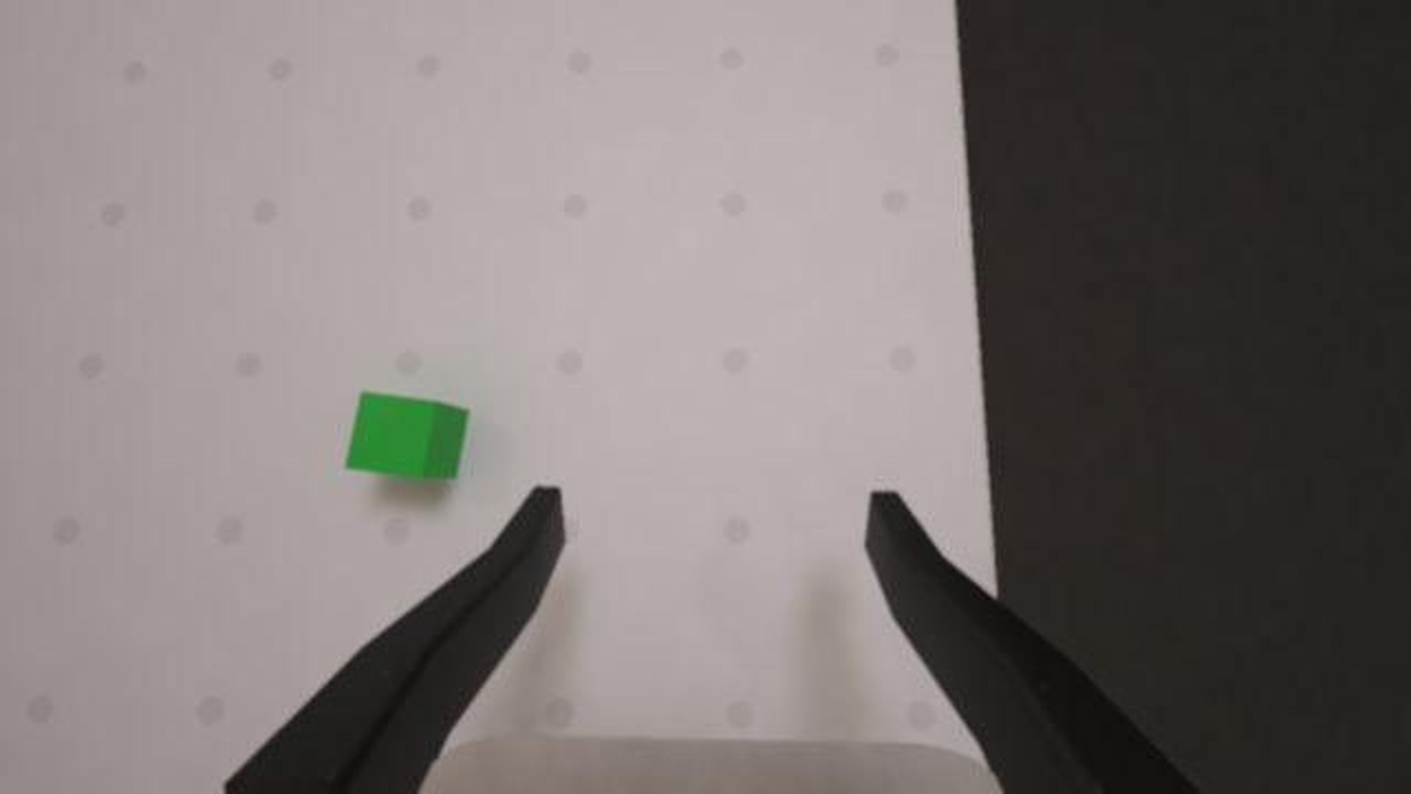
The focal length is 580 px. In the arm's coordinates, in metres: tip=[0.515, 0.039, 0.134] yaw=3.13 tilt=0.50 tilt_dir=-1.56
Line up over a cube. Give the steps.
Cube: at (406, 437)
Where the gripper would land: (716, 508)
Gap right in the picture ≈ -0.090 m
Gap up in the picture ≈ 0.020 m
Picture right, in the arm's axes = (cos(yaw), sin(yaw)) = (cos(3.13), sin(3.13)) = (-1.000, 0.012)
Picture up, in the arm's axes = (-sin(yaw), cos(yaw)) = (-0.012, -1.000)
Move = gap right × picture right + gap up × picture up = -0.090 × (-1.000, 0.012) + 0.020 × (-0.012, -1.000) = (0.090, -0.021) m
Goal = tip + move = (0.515, 0.039) + (0.090, -0.021) = (0.605, 0.018) m
Length of the move = √(0.090² + (-0.021)²) = 0.092 m
Lined up before moving (within 0.02 m)? 0.092 ≥ 0.02, so no
